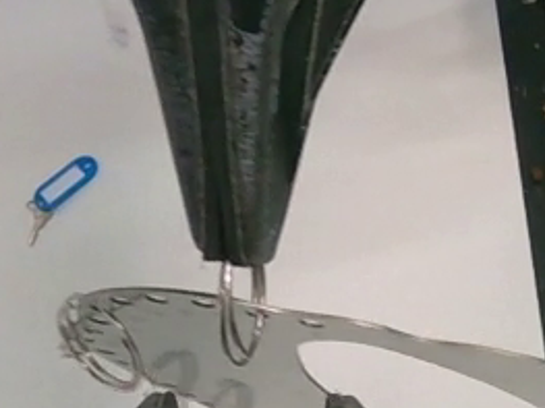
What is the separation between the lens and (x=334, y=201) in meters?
0.529

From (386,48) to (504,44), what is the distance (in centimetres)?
7.3

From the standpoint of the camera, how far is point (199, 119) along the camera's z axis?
12.2 cm

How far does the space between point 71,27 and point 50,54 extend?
0.088 ft

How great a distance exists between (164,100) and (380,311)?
37.4 centimetres

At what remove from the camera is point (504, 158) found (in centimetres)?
51.2

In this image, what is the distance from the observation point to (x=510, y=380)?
1.443 feet

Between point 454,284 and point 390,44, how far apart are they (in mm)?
179

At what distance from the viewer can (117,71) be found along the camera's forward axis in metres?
0.641

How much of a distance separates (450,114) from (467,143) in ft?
0.080

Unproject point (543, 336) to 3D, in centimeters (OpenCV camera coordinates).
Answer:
(13.8, 6.8, 45.0)

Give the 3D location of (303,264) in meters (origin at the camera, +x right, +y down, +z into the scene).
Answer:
(0.018, 0.035, 0.513)

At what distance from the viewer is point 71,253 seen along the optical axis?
566mm

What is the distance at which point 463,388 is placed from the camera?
44.4 cm

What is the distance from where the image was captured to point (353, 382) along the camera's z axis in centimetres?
46.2

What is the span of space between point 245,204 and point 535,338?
1.159 ft

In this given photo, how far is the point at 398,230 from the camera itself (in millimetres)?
506

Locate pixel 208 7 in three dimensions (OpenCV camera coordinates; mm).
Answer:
(-8, -24, 112)
